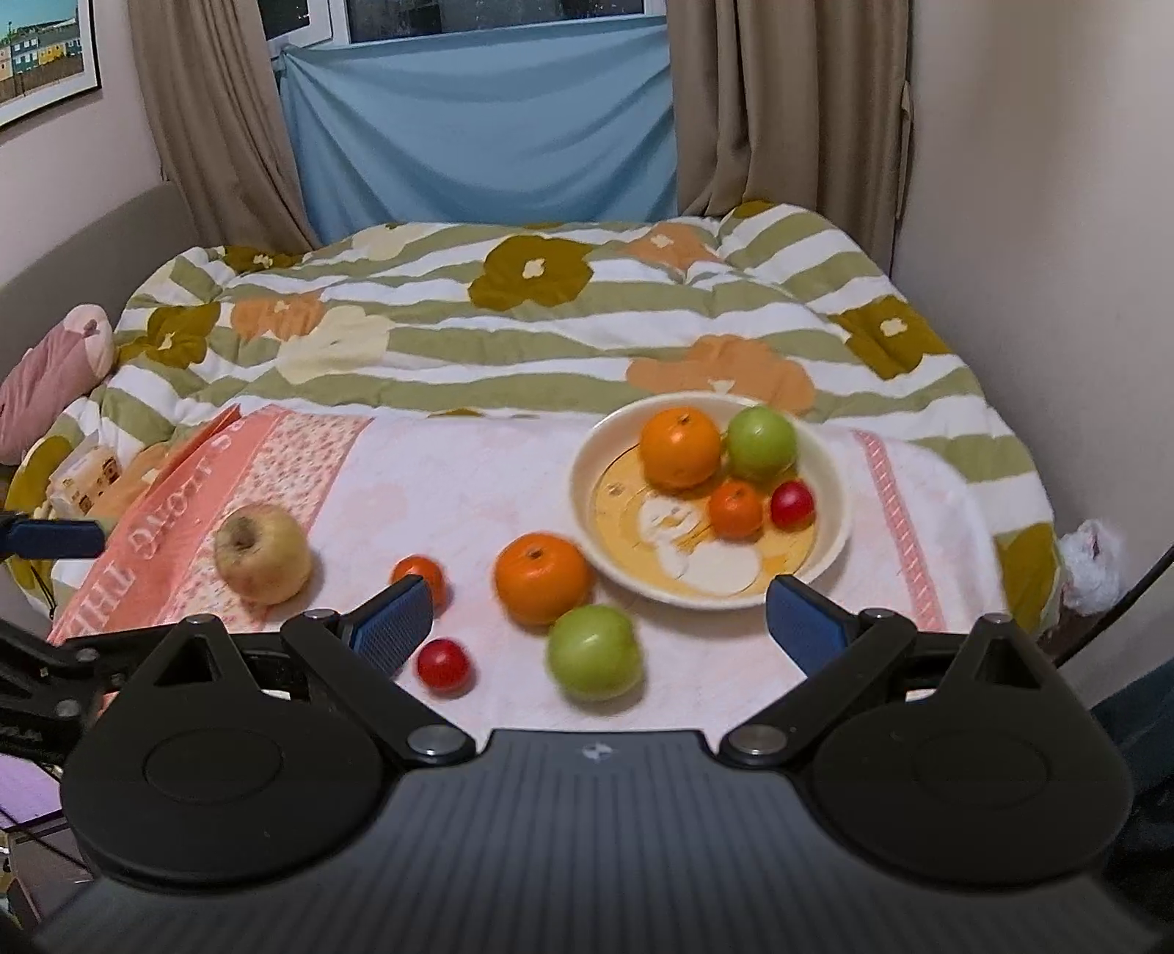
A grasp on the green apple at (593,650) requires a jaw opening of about 4.9 centimetres.
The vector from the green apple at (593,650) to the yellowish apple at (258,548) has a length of 22.7 centimetres.
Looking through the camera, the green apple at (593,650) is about 26.7 centimetres away.
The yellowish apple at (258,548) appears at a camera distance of 30.8 centimetres.
